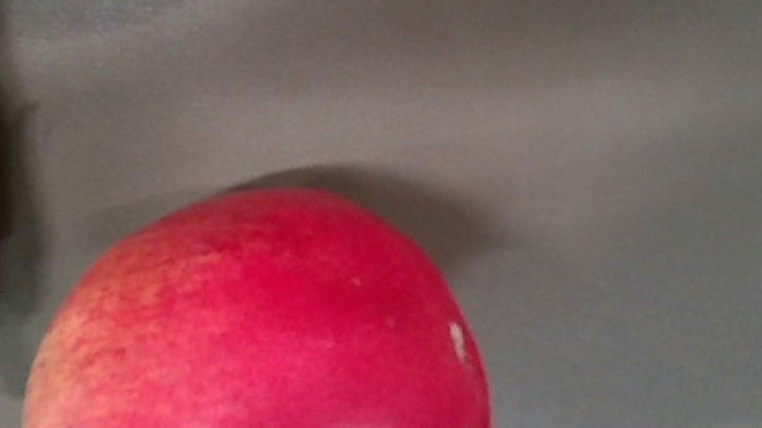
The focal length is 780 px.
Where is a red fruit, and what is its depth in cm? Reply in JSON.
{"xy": [260, 412], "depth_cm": 10.9}
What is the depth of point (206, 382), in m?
0.111
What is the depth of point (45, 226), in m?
0.174
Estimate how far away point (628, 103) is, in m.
0.147
